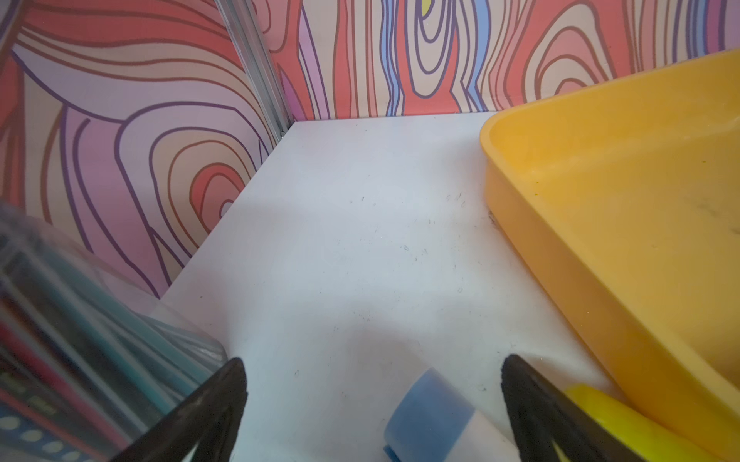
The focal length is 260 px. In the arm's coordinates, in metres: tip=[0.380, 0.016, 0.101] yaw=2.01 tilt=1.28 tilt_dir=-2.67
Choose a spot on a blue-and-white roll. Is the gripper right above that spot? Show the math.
Blue-and-white roll: at (428, 408)
Spot straight below the gripper: (384, 414)
Offset right in the image ≈ 0.022 m
Offset up in the image ≈ 0.001 m
Image right, in the arm's axes = (cos(yaw), sin(yaw)) = (cos(2.01), sin(2.01)) = (-0.425, 0.905)
Image up, in the arm's axes = (-sin(yaw), cos(yaw)) = (-0.905, -0.425)
Move = offset right × image right + offset up × image up = 0.022 × (-0.425, 0.905) + 0.001 × (-0.905, -0.425) = (-0.010, 0.019) m
Goal = tip + move = (0.380, 0.016) + (-0.010, 0.019) = (0.370, 0.035) m
Distance to move = √((-0.010)² + 0.019²) = 0.021 m
Lined up (within 0.02 m)? 0.021 ≥ 0.02, so no
